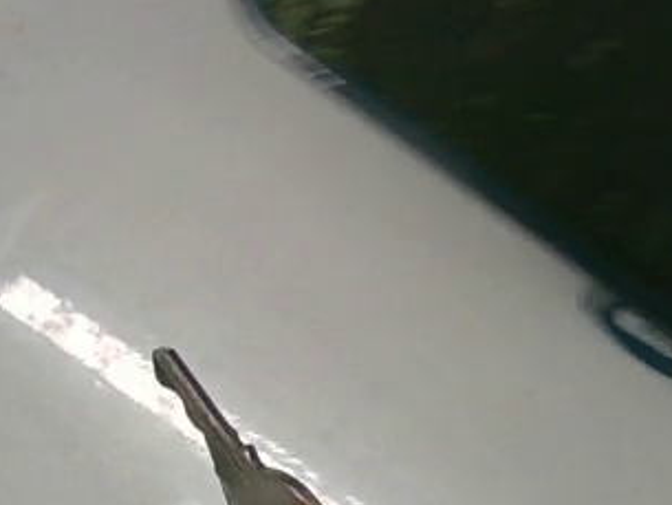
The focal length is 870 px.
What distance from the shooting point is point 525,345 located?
18.0 centimetres

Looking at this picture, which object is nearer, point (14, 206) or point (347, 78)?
point (347, 78)

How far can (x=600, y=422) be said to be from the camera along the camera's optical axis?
179 mm

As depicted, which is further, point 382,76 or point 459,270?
point 459,270

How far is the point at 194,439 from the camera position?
0.643ft

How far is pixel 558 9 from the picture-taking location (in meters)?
0.103

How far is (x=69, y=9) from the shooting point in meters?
0.193

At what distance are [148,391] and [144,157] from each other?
0.053 meters

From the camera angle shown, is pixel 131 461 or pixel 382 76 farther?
pixel 131 461

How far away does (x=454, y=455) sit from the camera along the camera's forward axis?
0.185 meters

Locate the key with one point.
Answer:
[217,448]

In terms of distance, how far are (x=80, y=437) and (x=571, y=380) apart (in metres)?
0.113

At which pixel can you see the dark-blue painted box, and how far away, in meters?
(664, 34), 0.101 meters

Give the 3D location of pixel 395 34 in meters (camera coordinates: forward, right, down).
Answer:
(0.107, 0.007, -0.027)

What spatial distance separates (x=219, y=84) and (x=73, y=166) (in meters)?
0.039

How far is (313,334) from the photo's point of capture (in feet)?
0.619

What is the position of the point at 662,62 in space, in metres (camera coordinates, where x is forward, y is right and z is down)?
(0.101, 0.038, -0.022)

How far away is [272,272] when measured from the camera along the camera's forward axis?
189 millimetres

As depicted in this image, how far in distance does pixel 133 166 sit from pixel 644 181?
122 mm
